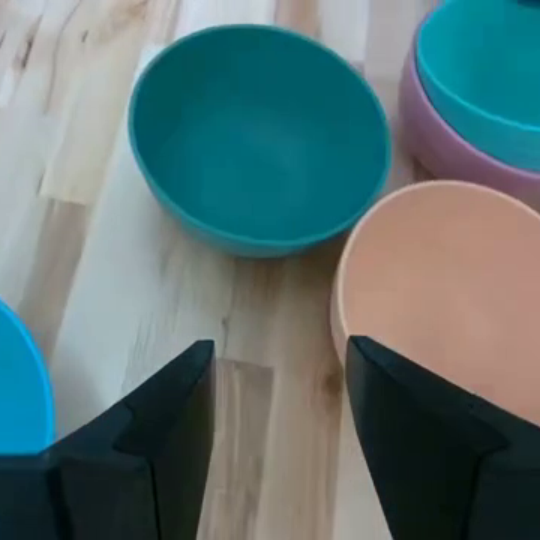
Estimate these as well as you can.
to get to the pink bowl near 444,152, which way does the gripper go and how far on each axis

Looks like 12.3cm right, 2.4cm up and 21.9cm forward.

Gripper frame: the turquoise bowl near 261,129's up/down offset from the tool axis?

3.5cm up relative to the gripper axis.

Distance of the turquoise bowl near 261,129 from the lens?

Its depth is about 34.2cm.

